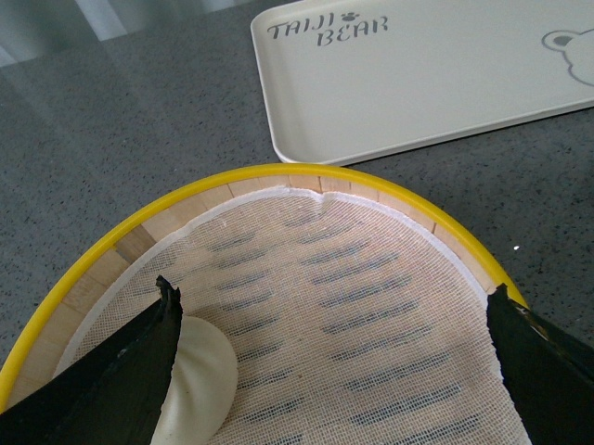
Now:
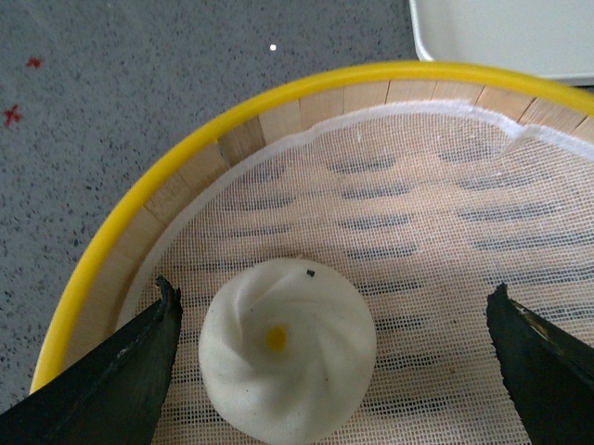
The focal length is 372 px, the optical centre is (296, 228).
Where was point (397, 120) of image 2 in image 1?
[247, 207]
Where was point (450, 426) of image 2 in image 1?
[300, 417]
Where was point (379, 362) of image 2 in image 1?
[248, 382]
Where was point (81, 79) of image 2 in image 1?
[29, 220]
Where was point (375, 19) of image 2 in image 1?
[250, 135]
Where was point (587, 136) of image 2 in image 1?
[358, 193]
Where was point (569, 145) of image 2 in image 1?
[353, 200]
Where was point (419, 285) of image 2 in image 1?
[274, 319]
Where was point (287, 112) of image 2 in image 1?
[163, 218]
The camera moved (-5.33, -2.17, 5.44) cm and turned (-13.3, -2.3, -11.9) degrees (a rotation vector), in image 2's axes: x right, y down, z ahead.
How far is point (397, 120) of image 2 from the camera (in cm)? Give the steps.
Same point in image 1: (247, 207)
Lens distortion: small
Without the rotation = (247, 207) rotated by (13.3, 2.3, 11.9) degrees = (275, 110)
Disparity in x = 275 - 397 = -122 px
Pixels from centre = 275 - 296 = -21 px
Depth = (focal length · move right - pixels from centre · move ahead) / disparity = (372 · (-5.33) - (-21) · 5.44) / (-122) = (-1982.76 - (-114.24)) / (-122) = -1868.52 / (-122) = 15.3 cm
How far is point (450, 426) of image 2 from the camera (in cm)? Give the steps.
Same point in image 1: (300, 417)
Lens distortion: small
Without the rotation = (300, 417) rotated by (13.3, 2.3, 11.9) degrees = (287, 317)
Disparity in x = 287 - 450 = -163 px
Pixels from centre = 287 - 296 = -9 px
Depth = (focal length · move right - pixels from centre · move ahead) / disparity = (372 · (-5.33) - (-9) · 5.44) / (-163) = (-1982.76 - (-48.96)) / (-163) = -1933.8 / (-163) = 11.9 cm
